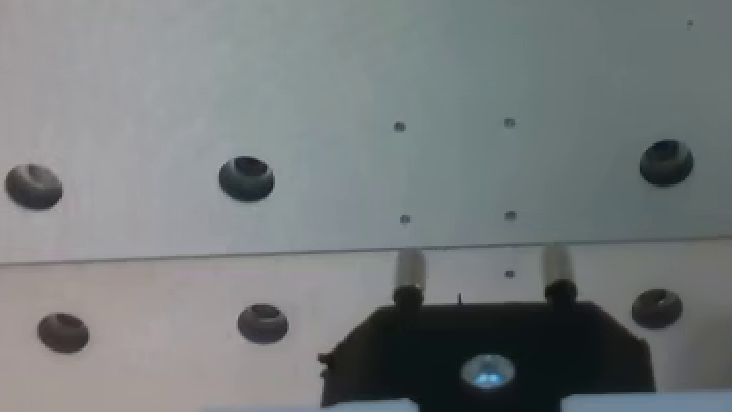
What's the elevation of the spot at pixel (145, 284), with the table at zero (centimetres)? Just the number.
0.0
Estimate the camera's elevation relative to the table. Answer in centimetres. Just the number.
35.4
